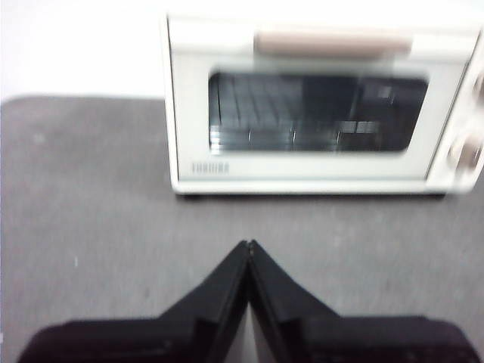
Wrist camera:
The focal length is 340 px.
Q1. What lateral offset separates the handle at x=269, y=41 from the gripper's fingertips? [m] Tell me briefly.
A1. Maybe 0.018 m to the right.

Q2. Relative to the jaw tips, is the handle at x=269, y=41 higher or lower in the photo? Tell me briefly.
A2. In the photo, the handle at x=269, y=41 appears higher than the jaw tips.

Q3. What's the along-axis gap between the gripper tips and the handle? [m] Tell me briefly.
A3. Roughly 0.226 m.

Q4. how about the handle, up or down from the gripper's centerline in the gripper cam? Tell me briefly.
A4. That's a move up.

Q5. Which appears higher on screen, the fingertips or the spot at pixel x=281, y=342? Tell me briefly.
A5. The fingertips are higher in the frame.

